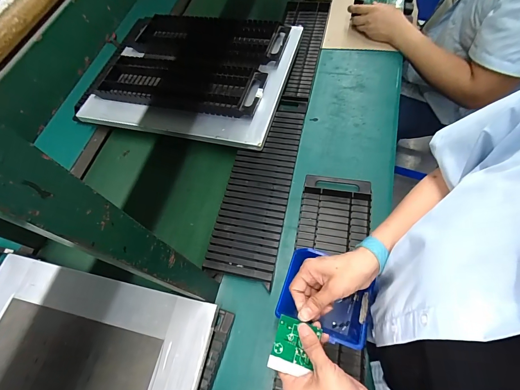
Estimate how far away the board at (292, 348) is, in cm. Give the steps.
Edge pixels: (297, 319), (282, 373)
Actual size ≈ 6.4 cm
Size in the image = √((297 - 282)² + (373 - 319)²) = 56 px
Focal length ≈ 280 px
Depth = focal length · actual size / size in the image = 280 · 6.4 / 56 = 32.0 cm
